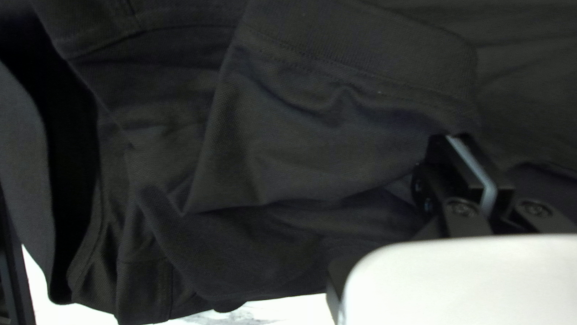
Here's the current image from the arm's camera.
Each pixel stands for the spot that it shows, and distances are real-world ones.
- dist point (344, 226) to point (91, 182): 154 millimeters.
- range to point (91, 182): 231 millimeters.
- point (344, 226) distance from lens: 222 millimeters.
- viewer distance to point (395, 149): 166 millimeters.
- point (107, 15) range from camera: 157 millimeters.
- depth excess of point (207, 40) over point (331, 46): 28 millimeters.
